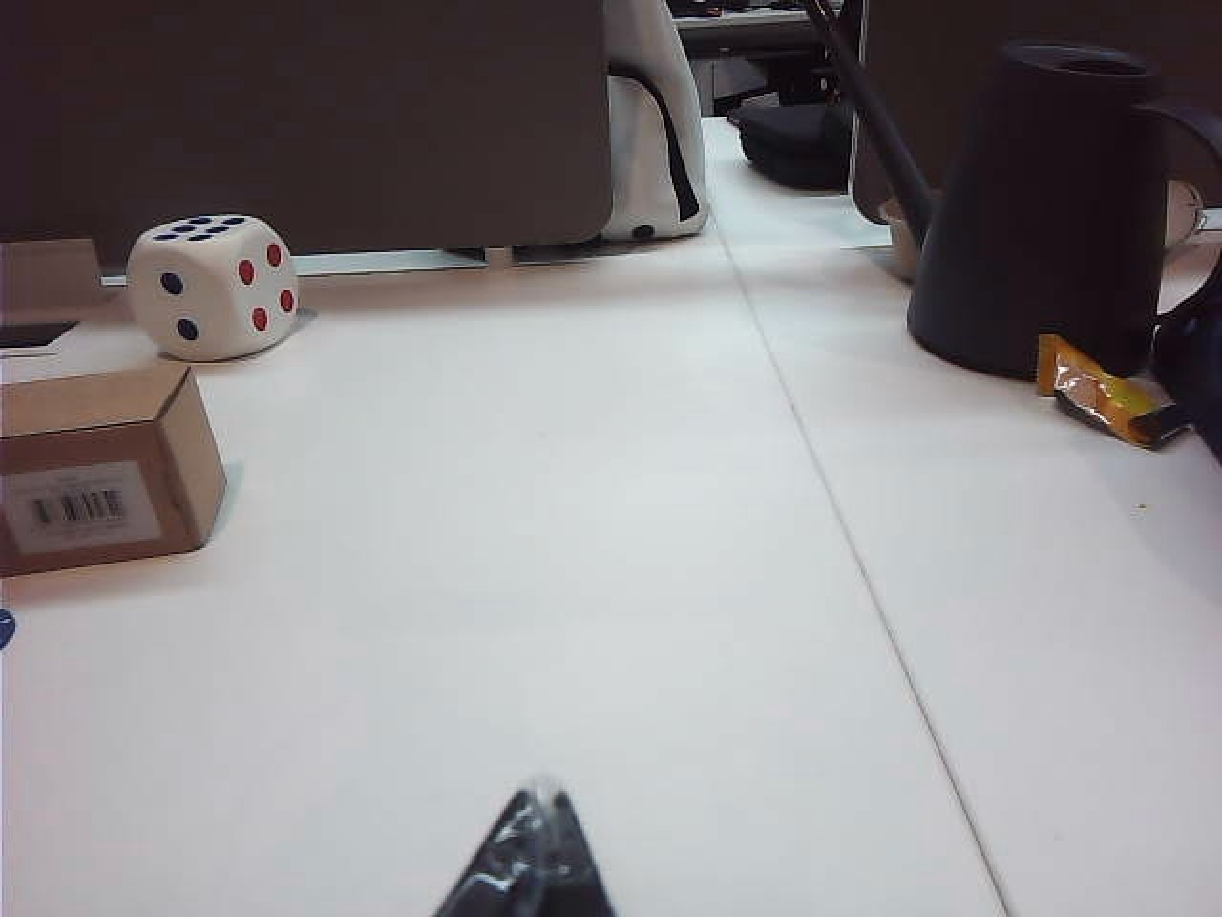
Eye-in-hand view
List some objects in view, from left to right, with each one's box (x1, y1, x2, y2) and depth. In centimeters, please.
brown cardboard box: [0, 365, 225, 575], 37.3 cm
dark gray divider panel: [0, 0, 611, 266], 68.3 cm
white dice: [126, 214, 298, 361], 56.8 cm
white backpack: [601, 0, 708, 241], 75.1 cm
black pouch: [731, 103, 853, 191], 92.5 cm
black watering can: [802, 0, 1222, 457], 47.7 cm
yellow candy wrapper: [1037, 334, 1190, 449], 46.1 cm

